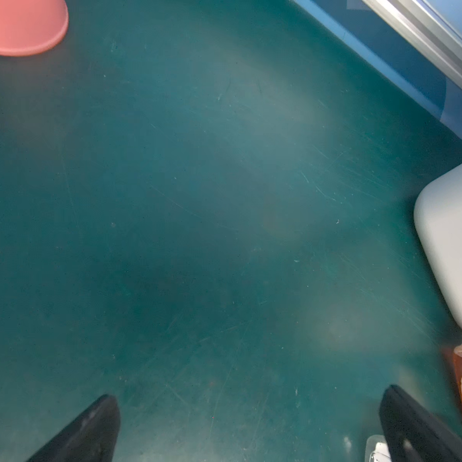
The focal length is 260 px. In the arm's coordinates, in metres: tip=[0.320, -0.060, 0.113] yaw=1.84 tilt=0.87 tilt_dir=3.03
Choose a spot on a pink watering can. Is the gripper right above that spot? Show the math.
Pink watering can: at (10, 27)
Where the gripper would land: (187, 367)
Gap right in the image ≈ -0.135 m
Gap up in the image ≈ 0.201 m
Image right, in the arm's axes = (cos(yaw), sin(yaw)) = (cos(1.84), sin(1.84)) = (-0.266, 0.964)
Image up, in the arm's axes = (-sin(yaw), cos(yaw)) = (-0.964, -0.266)
Move = gap right × image right + gap up × image up = -0.135 × (-0.266, 0.964) + 0.201 × (-0.964, -0.266) = (-0.158, -0.184) m
New position = tip + move = (0.320, -0.060) + (-0.158, -0.184) = (0.162, -0.244) m
Length of the move = √((-0.158)² + (-0.184)²) = 0.243 m
Lined up (within 0.02 m)? 0.243 ≥ 0.02, so no
